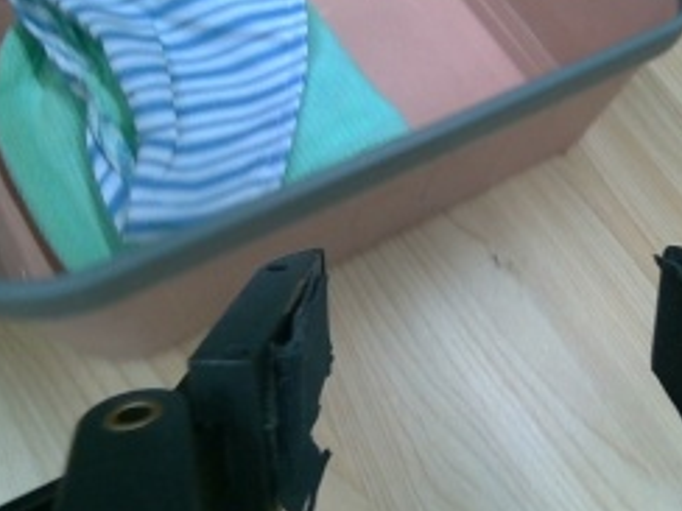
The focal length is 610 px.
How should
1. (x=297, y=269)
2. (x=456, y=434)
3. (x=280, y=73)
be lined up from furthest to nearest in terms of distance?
(x=280, y=73) > (x=456, y=434) > (x=297, y=269)

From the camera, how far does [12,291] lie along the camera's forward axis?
14.4 cm

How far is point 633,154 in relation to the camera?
0.282 metres

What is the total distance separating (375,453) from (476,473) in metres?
0.038

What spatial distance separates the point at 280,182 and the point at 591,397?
148mm

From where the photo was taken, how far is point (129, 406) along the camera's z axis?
0.071m

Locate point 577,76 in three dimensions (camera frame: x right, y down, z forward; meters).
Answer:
(0.075, -0.057, 0.185)

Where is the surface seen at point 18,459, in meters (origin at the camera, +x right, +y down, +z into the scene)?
(-0.103, 0.066, 0.216)

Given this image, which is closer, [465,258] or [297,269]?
[297,269]

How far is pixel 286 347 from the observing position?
0.078m

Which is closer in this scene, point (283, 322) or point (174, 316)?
point (283, 322)

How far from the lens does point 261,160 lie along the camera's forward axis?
0.234 meters

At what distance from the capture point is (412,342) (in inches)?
9.36

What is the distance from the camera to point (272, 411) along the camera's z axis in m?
0.075

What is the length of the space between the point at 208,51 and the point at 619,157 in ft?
0.632

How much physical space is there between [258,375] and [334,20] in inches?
10.15

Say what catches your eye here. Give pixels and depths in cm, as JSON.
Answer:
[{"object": "green cloth", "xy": [353, 110], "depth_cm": 24.5}, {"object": "blue-and-white striped cloth", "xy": [197, 68], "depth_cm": 25.0}]

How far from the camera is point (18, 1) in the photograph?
0.831 ft
